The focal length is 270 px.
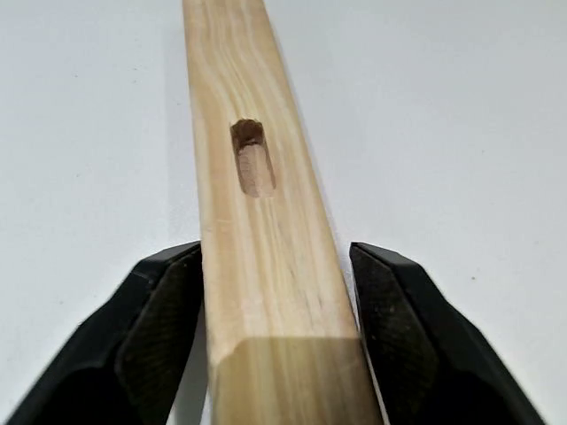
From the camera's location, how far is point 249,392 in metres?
0.065

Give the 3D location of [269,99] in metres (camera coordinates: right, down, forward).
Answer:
(-0.005, -0.050, 0.104)

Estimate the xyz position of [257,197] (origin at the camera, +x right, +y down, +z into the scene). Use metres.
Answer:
(-0.008, -0.010, 0.088)

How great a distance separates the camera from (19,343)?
0.084m

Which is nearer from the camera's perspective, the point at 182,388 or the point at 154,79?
the point at 182,388

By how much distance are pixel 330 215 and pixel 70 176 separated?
10.5 centimetres

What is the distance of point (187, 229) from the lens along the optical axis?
102 mm

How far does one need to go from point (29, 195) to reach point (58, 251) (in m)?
0.030

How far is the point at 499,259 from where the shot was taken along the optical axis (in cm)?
9.6

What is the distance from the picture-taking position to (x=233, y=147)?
9.4 cm

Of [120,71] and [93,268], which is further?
[120,71]

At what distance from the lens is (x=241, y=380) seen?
6.6cm

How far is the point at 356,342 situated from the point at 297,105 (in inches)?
4.14

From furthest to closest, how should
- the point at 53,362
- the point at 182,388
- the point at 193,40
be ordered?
the point at 193,40 → the point at 182,388 → the point at 53,362

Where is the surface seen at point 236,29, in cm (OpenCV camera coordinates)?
(-2.0, -8.7, 11.7)

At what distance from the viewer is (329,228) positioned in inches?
3.37

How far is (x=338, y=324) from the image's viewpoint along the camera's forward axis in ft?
0.238

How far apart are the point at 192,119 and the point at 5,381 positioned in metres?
0.103

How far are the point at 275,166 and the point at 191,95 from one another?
0.151 feet

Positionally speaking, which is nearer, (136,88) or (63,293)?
(63,293)

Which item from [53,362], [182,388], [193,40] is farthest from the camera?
[193,40]

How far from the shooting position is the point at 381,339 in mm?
75
